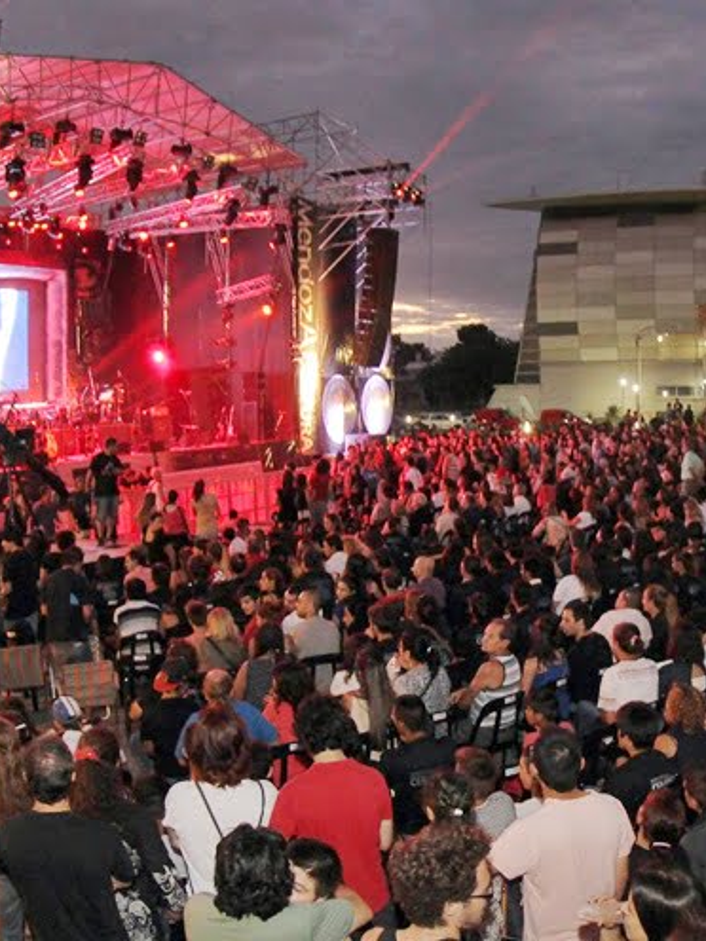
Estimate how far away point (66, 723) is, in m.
6.410
